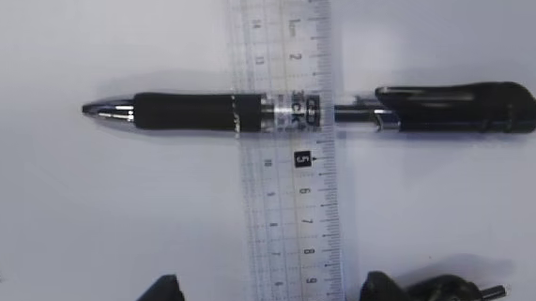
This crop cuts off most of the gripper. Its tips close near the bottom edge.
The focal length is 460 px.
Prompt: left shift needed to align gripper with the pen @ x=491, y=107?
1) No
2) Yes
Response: 1) No

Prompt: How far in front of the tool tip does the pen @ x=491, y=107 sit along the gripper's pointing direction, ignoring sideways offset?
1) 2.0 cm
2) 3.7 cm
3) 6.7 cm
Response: 2) 3.7 cm

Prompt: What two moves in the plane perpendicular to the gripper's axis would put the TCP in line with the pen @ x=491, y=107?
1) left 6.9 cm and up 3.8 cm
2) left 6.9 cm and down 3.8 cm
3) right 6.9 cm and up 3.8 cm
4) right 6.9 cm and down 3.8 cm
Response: 3) right 6.9 cm and up 3.8 cm

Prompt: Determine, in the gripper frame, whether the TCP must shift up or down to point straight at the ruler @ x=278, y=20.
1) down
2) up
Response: 2) up

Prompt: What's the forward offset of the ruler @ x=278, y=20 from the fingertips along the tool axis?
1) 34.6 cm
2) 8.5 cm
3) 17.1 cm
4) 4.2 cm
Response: 4) 4.2 cm

